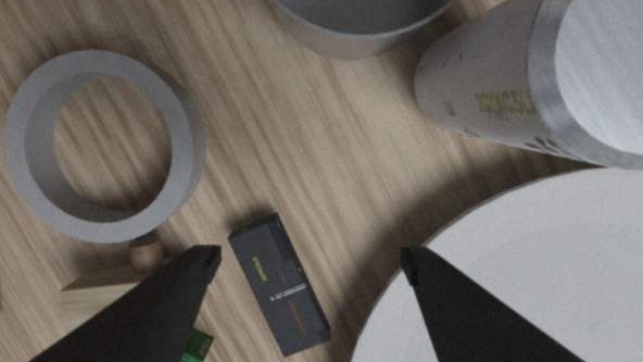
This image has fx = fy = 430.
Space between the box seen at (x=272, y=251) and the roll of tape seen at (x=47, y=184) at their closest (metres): 0.030 meters
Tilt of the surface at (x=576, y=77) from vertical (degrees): 90°
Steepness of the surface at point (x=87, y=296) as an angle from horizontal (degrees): 0°
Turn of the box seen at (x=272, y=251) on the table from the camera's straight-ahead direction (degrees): 27°
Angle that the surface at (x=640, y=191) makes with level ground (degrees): 25°
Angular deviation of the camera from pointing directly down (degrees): 10°
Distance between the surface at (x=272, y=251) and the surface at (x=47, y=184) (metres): 0.124 meters
